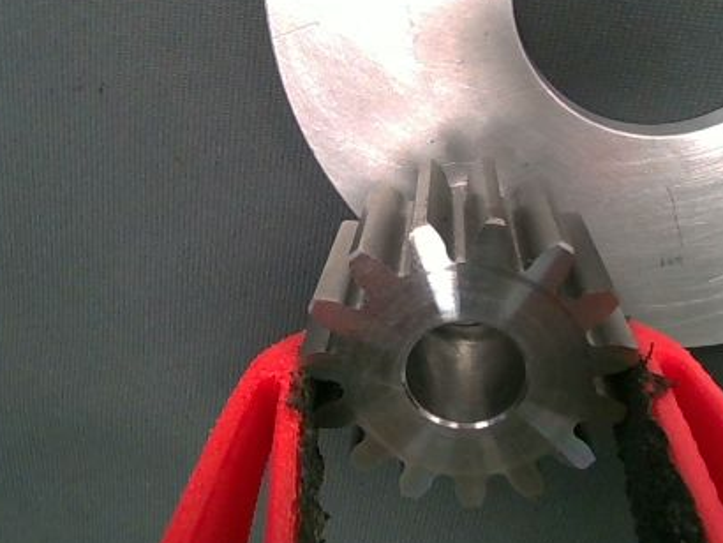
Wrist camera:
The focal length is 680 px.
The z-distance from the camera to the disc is 117 millimeters.
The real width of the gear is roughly 40 millimeters.
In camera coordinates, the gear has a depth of 88 millimeters.
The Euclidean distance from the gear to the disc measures 52 millimeters.
